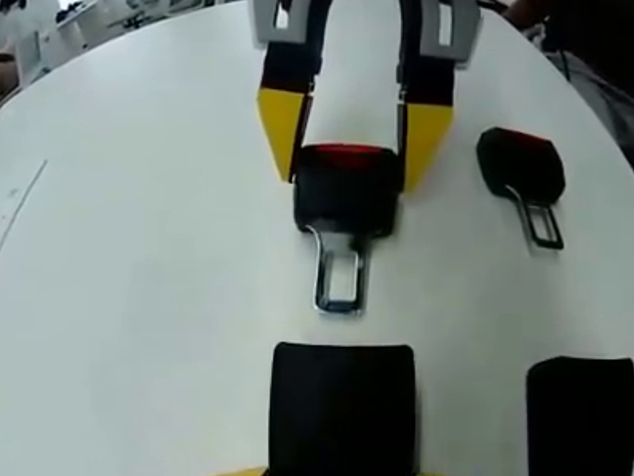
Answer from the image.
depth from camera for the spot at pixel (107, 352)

14.6 cm

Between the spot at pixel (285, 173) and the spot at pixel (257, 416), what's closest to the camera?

the spot at pixel (257, 416)

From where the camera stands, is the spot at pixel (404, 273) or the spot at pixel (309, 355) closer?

the spot at pixel (309, 355)

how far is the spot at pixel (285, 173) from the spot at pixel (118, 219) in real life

11.8 cm

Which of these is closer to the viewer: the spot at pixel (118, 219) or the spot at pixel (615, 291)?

the spot at pixel (615, 291)

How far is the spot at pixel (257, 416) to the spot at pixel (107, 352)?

9.1 cm

